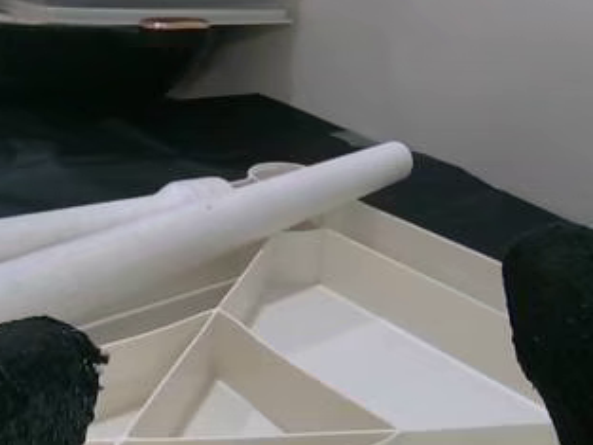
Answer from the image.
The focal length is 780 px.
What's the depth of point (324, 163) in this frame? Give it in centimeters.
44.2 cm.
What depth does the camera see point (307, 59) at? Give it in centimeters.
77.6 cm.
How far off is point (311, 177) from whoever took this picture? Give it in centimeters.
43.1 cm.
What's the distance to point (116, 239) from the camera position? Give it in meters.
0.338 m.
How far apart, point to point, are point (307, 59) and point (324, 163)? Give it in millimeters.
358 mm.
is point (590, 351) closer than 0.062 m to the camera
No.
